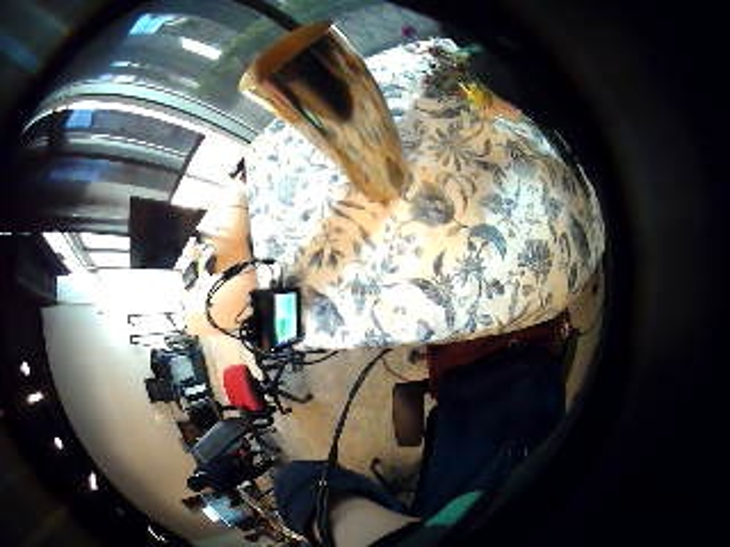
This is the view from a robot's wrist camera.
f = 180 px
the point at (414, 249) distance to camera (mm) = 255
more distant of the point at (427, 251) / the point at (379, 327) = point at (379, 327)
depth gap the point at (361, 399) vs the point at (420, 231) (mm) = 759
measured depth of the point at (398, 313) (mm) = 270
3D dist the point at (432, 185) to the point at (361, 399) (mm) = 1239
